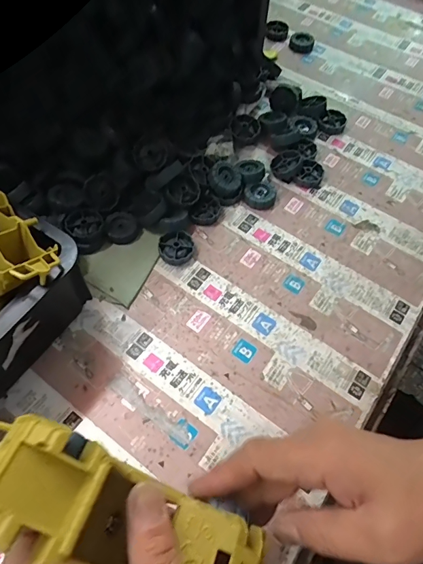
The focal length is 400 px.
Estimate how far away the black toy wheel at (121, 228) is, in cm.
44.6
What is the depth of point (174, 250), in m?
0.426
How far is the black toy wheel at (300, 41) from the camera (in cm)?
61.4
